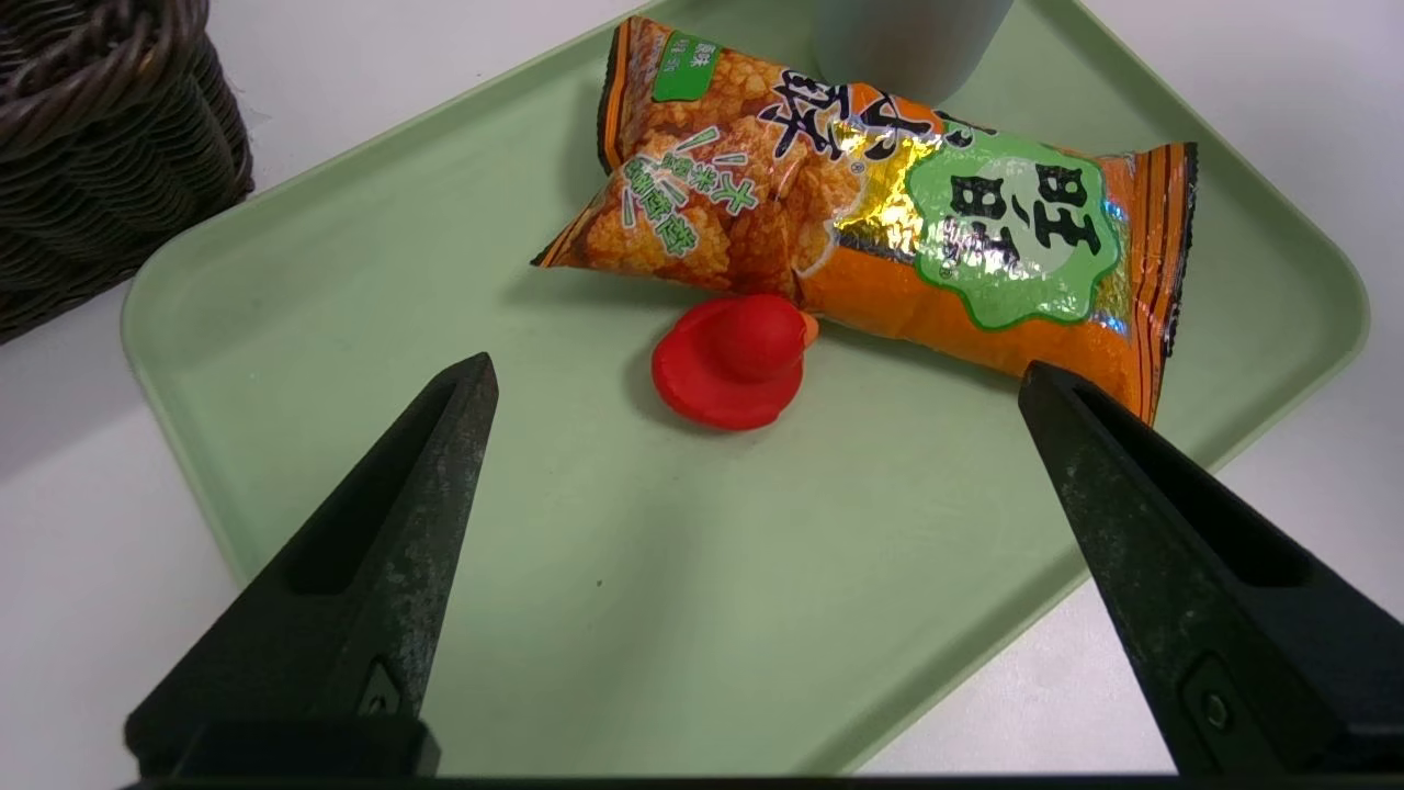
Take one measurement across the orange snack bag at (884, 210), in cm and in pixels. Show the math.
Actual size ≈ 20.6 cm
Opposite edges: (597, 136), (1181, 287)
Apparent size = √((1181 - 597)² + (287 - 136)²) = 603 px
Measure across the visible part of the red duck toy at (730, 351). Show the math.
Actual size ≈ 4.3 cm
Opposite edges: (711, 428), (745, 295)
Apparent size = √((745 - 711)² + (428 - 295)²) = 137 px
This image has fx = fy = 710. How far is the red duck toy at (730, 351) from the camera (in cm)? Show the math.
Depth = focal length · actual size / apparent size = 710 · 4.3 / 137 = 22.3 cm
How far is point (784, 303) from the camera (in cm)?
21.6
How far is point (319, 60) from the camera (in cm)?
29.0
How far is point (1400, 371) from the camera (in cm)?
26.0
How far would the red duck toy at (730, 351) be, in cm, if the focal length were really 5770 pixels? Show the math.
Depth = focal length · actual size / apparent size = 5770 · 4.3 / 137 = 181.1 cm
